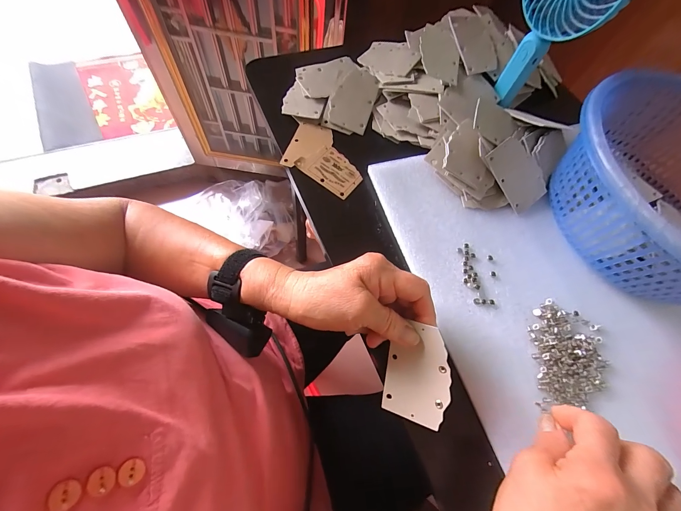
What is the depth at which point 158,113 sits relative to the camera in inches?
49.33

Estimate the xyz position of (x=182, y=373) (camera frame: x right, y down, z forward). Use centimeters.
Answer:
(-11.0, 8.3, 20.5)

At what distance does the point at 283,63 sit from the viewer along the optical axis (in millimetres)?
449

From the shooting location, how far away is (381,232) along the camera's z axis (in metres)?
0.340

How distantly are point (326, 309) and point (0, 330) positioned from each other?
0.181 metres

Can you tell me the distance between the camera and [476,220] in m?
0.351

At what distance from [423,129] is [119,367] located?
393 millimetres

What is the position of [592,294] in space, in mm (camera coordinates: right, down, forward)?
(276, 43, 321)

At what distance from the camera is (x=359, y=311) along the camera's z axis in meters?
0.225

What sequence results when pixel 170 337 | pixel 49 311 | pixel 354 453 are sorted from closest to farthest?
pixel 49 311 → pixel 170 337 → pixel 354 453

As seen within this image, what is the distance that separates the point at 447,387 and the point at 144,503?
21.2cm

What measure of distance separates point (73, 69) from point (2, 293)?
1.727 metres

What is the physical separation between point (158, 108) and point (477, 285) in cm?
150.3

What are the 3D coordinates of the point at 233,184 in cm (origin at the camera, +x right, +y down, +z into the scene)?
(-41.6, -27.4, 113.8)

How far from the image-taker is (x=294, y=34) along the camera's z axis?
68.0 cm

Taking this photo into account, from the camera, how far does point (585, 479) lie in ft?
0.566

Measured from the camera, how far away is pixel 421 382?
0.253m

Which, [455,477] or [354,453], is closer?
[455,477]

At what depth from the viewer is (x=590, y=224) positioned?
301 millimetres

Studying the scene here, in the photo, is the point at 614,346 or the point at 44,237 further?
the point at 614,346

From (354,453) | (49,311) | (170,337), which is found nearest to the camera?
(49,311)

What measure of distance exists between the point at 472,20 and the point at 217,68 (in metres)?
0.650

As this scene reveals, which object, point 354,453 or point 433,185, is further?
point 354,453
